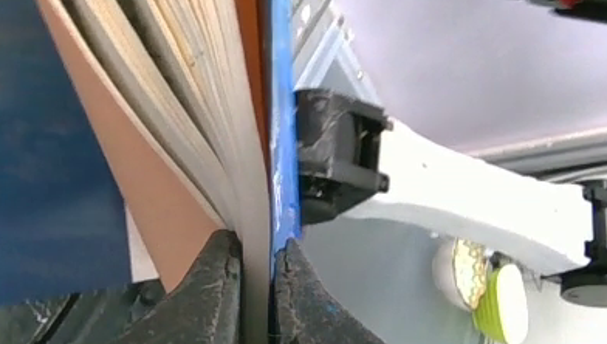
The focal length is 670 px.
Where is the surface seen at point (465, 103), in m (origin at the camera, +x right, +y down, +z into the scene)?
(0.186, -0.080, 0.783)

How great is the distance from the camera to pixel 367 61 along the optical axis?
781mm

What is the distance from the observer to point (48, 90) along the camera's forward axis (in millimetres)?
159

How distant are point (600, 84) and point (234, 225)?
0.666m

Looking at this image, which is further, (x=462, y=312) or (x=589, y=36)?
(x=462, y=312)

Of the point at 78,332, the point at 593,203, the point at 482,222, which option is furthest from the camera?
the point at 593,203

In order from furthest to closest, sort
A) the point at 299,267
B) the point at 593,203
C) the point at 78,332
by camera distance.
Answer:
the point at 593,203 → the point at 78,332 → the point at 299,267

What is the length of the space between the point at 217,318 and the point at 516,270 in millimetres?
910

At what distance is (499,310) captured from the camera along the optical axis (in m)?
0.888

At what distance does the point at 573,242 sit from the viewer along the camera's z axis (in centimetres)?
51.6

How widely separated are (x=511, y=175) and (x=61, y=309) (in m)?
0.333

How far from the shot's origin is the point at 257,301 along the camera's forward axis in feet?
0.423

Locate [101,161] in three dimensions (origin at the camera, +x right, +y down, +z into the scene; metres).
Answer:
(-0.052, -0.003, 0.168)

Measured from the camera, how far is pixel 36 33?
0.505 ft

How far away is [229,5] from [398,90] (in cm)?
68.1

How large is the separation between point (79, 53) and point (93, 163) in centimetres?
3.7

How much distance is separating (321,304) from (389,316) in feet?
2.196

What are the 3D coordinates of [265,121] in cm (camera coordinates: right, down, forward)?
(-0.8, -1.0, 13.7)

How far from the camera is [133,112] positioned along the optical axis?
141 mm

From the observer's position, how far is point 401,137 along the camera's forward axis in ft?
1.563

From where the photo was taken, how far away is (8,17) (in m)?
0.152

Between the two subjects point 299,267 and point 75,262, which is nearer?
point 299,267

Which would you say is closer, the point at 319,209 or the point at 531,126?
the point at 319,209
